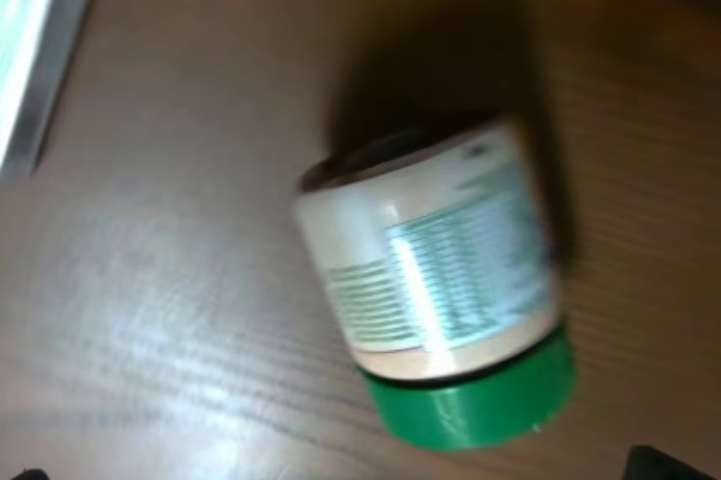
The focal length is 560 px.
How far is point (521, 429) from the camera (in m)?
0.16
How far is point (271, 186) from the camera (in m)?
0.20
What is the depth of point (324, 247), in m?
0.16
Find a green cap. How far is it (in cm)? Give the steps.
Location: (470, 414)
Edges: (386, 421), (574, 375)
Size in the image = sqrt((574 - 386)**2 + (421 - 375)**2) = 194 px
Physical size ~ 5.9 cm
Distance = focal length * physical size / size in the image = 560 * 5.9 / 194 = 17.0 cm
